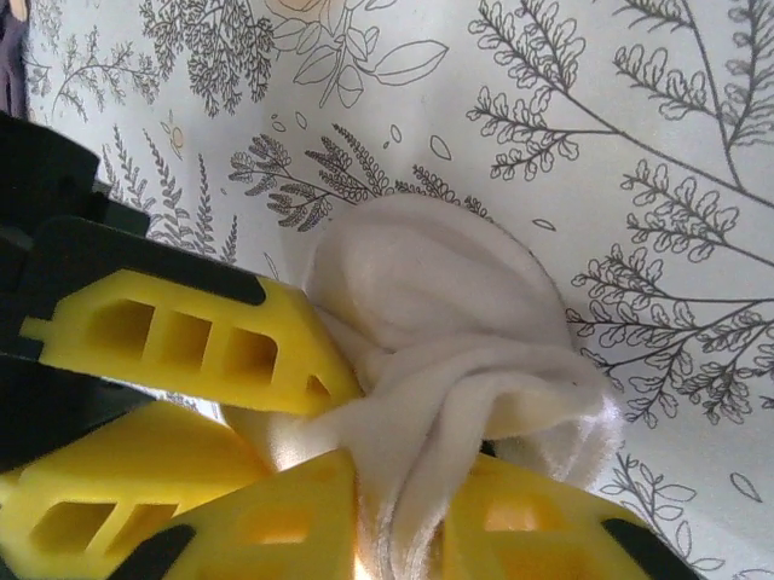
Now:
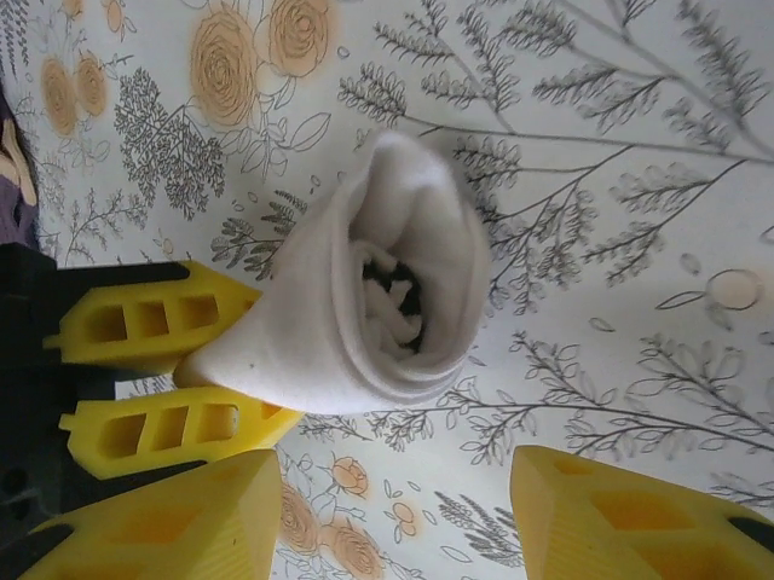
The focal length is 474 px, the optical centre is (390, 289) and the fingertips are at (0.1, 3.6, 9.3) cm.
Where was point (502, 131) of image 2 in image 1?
[722, 178]
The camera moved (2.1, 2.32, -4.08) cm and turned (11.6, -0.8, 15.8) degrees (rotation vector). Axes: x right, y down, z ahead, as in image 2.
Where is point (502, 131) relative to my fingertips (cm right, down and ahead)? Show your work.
Same point in image 1: (722, 178)
Lens distortion: small
Corrected for the turn = (722, 178) rotated by (-11.6, 0.8, -15.8) degrees = (688, 191)
Shift in x = 688 - 502 = 186 px
Pixels from centre = 688 - 390 = 298 px
Depth = (focal length * move right - pixels from centre * move ahead) / shift = (474 * 2.1 - 298 * (-4.08)) / 186 = (995.4 - (-1215.84)) / 186 = 2211.24 / 186 = 11.9 cm
Right of the camera = (x - centre x) * depth / focal length = (502 - 390) * 11.9 / 474 = 2.8 cm
Down from the camera = (y - centre y) * depth / focal length = (131 - 289) * 11.9 / 474 = -4.0 cm
Offset = (right, down, depth) - fingertips = (2.8, -4.0, 11.9) - (0.1, 3.6, 9.3) = (2.7, -7.6, 2.6) cm
Would the fingertips close on that exact spot? no
